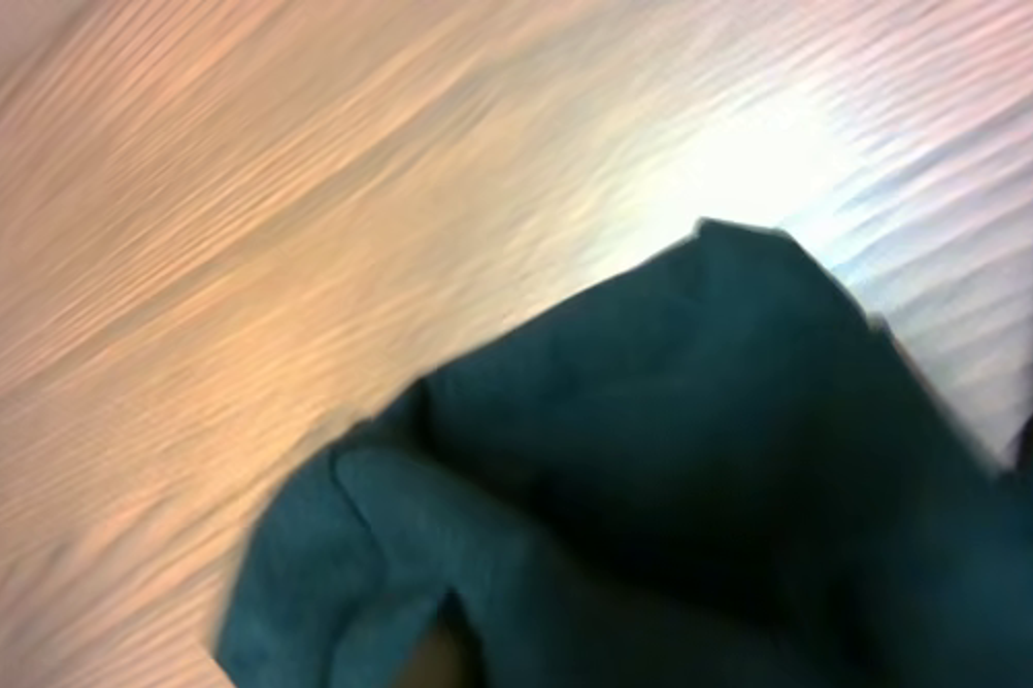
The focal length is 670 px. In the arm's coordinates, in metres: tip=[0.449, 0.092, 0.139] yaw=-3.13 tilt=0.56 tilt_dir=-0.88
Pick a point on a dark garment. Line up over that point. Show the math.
Dark garment: pixel (675, 487)
Going straight down, the gripper lands at: (641, 481)
Error right in the image ~ 0.010 m
Error up in the image ~ -0.001 m
Image right, in the arm's axes = (cos(yaw), sin(yaw)) = (cos(-3.13), sin(-3.13)) = (-1.000, -0.012)
Image up, in the arm's axes = (-sin(yaw), cos(yaw)) = (0.012, -1.000)
Move = error right * image right + error up * image up = 0.010 * (-1.000, -0.012) + (-0.001) * (0.012, -1.000) = (-0.010, 0.001) m
Goal = tip + move = (0.449, 0.092) + (-0.010, 0.001) = (0.439, 0.093) m
Distance to move = sqrt((-0.010)**2 + 0.001**2) = 0.010 m
Lined up before the move (within 0.02 m)? 0.010 < 0.02, so yes
